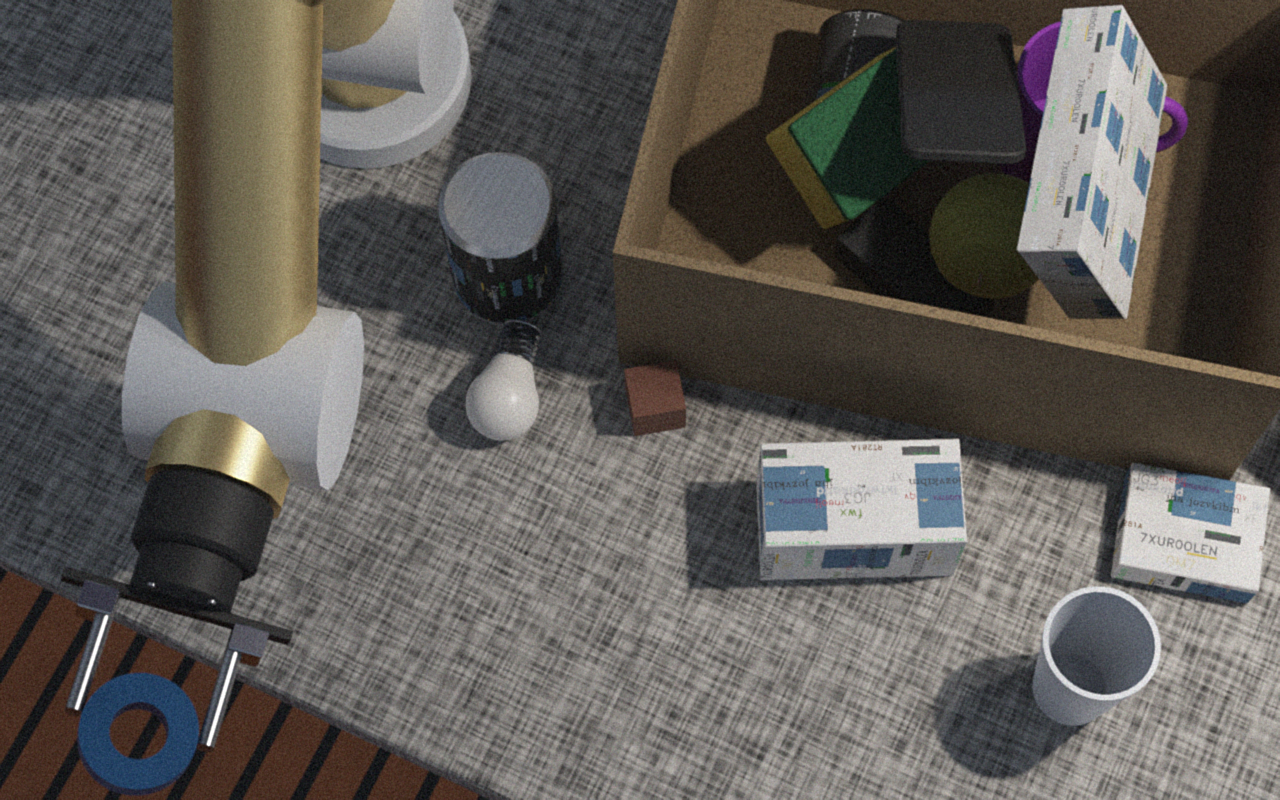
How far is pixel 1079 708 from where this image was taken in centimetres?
131.5

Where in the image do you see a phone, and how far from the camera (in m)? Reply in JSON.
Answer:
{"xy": [959, 92], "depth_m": 1.359}

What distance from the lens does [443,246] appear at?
1.503 metres

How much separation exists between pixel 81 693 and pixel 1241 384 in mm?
678

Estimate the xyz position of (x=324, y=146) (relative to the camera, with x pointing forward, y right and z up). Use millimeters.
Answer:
(1502, -213, 171)

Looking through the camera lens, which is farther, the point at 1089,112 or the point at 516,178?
the point at 516,178

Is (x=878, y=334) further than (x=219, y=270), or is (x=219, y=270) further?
(x=878, y=334)

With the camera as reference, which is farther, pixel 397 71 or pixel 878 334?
pixel 397 71

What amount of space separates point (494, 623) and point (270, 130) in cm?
36.7

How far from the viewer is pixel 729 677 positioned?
1.392 m

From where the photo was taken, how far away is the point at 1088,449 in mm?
1425

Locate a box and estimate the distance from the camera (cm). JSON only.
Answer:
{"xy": [901, 261], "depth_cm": 146.1}

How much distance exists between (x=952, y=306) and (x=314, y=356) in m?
0.430

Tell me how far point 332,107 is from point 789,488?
415 millimetres

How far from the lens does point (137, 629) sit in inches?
56.09

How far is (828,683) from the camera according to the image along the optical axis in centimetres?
139.0

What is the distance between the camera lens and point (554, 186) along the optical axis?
1519 millimetres

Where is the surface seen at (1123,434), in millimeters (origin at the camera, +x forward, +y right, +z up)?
(1389, 302, -22)

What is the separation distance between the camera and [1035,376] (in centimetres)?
133.9
